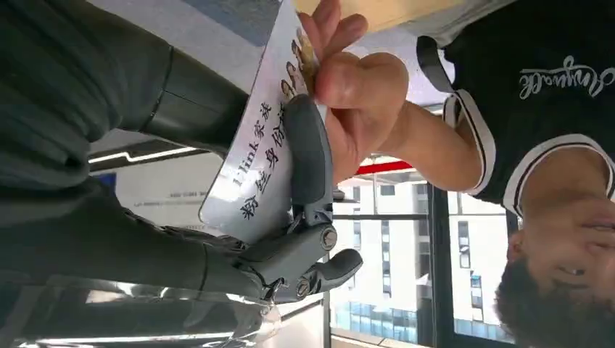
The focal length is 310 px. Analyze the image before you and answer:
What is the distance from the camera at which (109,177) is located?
4.89 meters

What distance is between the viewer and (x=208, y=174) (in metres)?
3.70

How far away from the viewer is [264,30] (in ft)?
6.02
